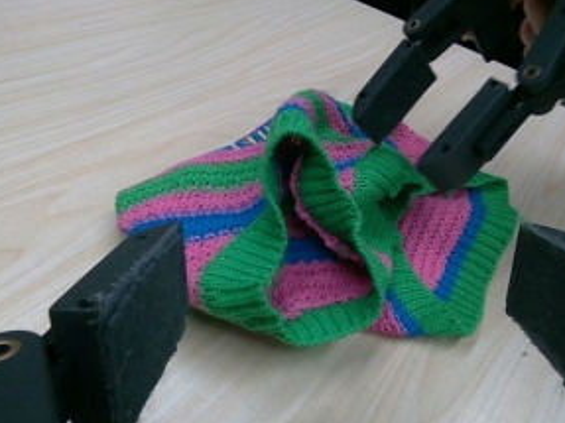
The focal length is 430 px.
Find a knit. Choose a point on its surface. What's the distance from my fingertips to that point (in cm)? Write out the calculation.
Where the fingertips would meet: pixel (347, 249), depth ≈ 11.4 cm
Knit: pixel (335, 252), depth ≈ 19.0 cm
Ahead = object depth - fingertip depth = 19.0 - 11.4 = 7.6 cm
Right of the fingertips ≈ 0.1 cm
Down from the fingertips ≈ 0.7 cm
Straight-line distance = √(ahead² + right² + down²) = √(7.6² + 0.1² + 0.7²) = 7.6 cm
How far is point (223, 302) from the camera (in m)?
0.15
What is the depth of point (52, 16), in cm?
33.6
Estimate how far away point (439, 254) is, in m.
0.21
